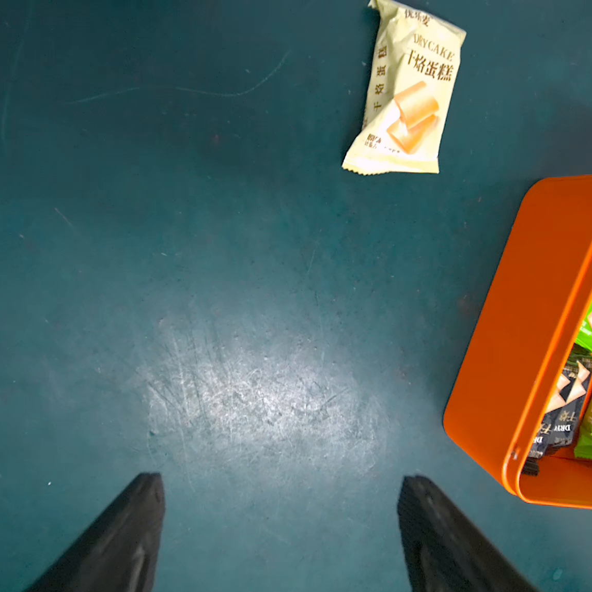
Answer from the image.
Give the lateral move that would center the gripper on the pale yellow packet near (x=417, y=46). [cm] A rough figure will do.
Probably 7 cm to the right.
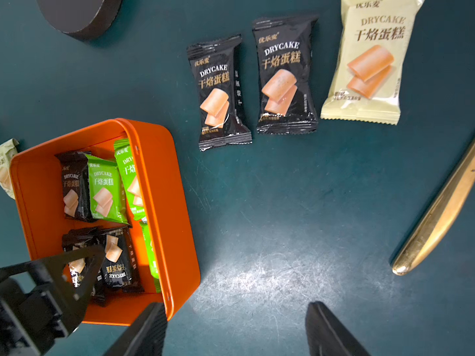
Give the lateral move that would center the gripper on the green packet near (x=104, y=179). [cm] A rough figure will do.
Probably 15 cm to the left.
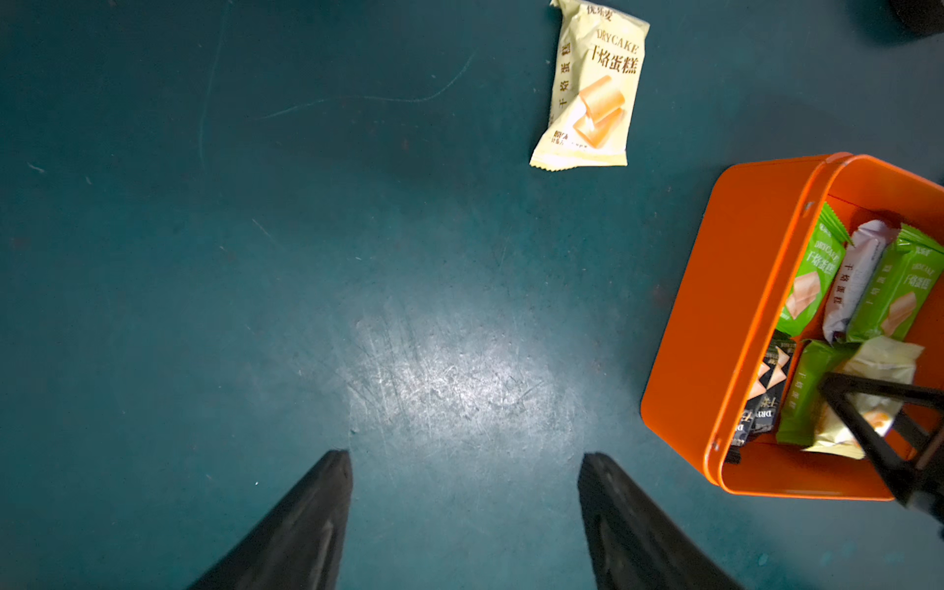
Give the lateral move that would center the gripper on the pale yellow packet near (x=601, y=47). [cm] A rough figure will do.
Probably 7 cm to the right.
